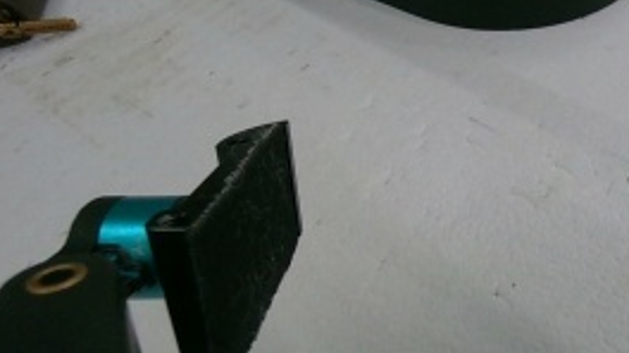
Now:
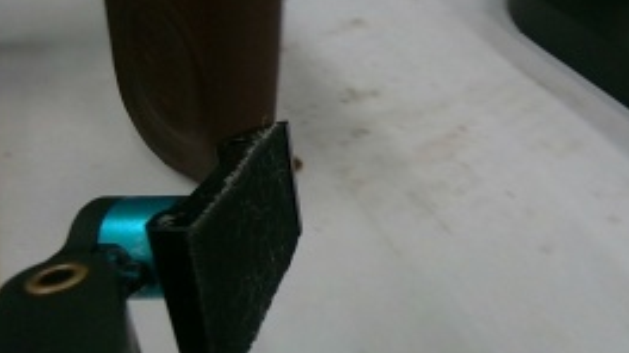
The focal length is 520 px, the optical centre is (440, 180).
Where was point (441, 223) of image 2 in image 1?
[144, 111]
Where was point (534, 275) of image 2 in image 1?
[230, 127]
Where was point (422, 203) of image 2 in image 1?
[127, 101]
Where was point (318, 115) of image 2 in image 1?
[18, 57]
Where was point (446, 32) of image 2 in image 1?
out of view
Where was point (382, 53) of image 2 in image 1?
out of view
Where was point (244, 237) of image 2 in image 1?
on the gripper
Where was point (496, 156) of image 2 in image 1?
[200, 46]
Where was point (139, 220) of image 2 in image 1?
on the gripper
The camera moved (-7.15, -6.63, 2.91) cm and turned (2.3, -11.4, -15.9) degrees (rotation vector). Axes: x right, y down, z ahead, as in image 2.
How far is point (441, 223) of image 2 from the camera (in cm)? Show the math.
Same point in image 1: (144, 111)
Lens distortion: small
Without the rotation = (144, 111) rotated by (-2.3, 11.4, 15.9) degrees = (293, 79)
Disparity in x = 293 - 441 = -148 px
Pixels from centre = 293 - 440 = -147 px
Depth = (focal length × move right - pixels from centre × move ahead) / disparity = (520 × (-7.15) - (-147) × 2.91) / (-148) = (-3718 - (-427.77)) / (-148) = -3290.23 / (-148) = 22.2 cm
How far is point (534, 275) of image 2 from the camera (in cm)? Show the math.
Same point in image 1: (230, 127)
Lens distortion: small
Without the rotation = (230, 127) rotated by (-2.3, 11.4, 15.9) degrees = (360, 112)
Disparity in x = 360 - 534 = -174 px
Pixels from centre = 360 - 440 = -80 px
Depth = (focal length × move right - pixels from centre × move ahead) / disparity = (520 × (-7.15) - (-80) × 2.91) / (-174) = (-3718 - (-232.8)) / (-174) = -3485.2 / (-174) = 20.0 cm
